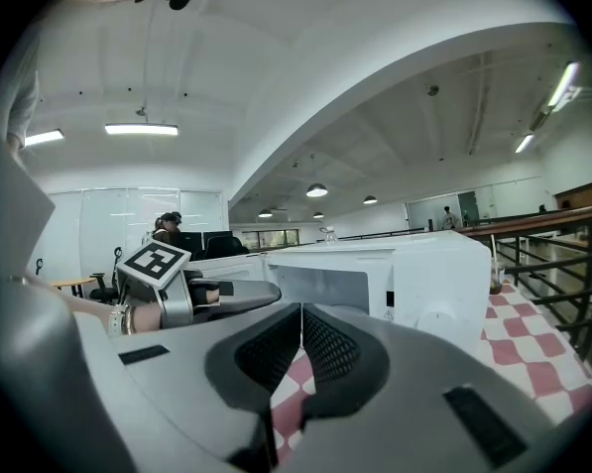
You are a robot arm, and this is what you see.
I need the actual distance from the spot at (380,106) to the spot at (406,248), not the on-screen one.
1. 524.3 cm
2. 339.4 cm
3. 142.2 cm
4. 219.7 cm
2
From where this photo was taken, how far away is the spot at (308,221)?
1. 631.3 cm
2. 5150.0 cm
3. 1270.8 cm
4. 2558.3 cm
1
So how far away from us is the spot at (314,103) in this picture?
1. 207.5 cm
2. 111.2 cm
2
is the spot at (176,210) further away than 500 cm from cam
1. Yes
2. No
2
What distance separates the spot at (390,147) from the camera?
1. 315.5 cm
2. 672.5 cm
1
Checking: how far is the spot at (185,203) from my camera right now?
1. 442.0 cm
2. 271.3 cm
2
